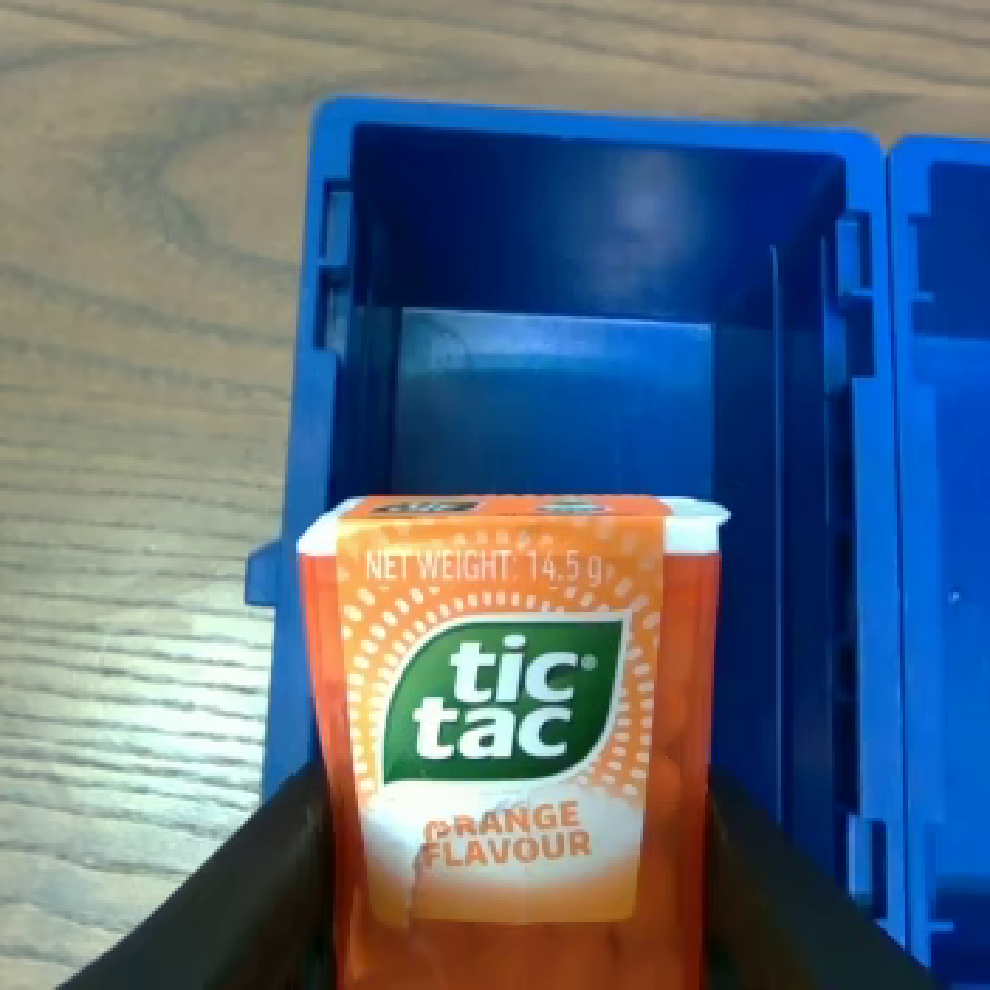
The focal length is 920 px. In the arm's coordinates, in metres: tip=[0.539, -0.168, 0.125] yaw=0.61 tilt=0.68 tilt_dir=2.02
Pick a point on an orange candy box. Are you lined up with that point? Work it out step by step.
Orange candy box: pixel (520, 652)
Spot straight below the gripper: (501, 823)
Offset right in the picture ≈ -0.001 m
Offset up in the picture ≈ 0.018 m
Picture right, in the arm's axes = (cos(yaw), sin(yaw)) = (cos(0.61), sin(0.61)) = (0.820, 0.573)
Picture up, in the arm's axes = (-sin(yaw), cos(yaw)) = (-0.573, 0.820)
Move = offset right × picture right + offset up × picture up = -0.001 × (0.820, 0.573) + 0.018 × (-0.573, 0.820) = (-0.011, 0.014) m
New position = tip + move = (0.539, -0.168) + (-0.011, 0.014) = (0.528, -0.154) m
Distance to move = √((-0.011)² + 0.014²) = 0.018 m
Lined up (within 0.02 m)? 0.018 < 0.02, so yes
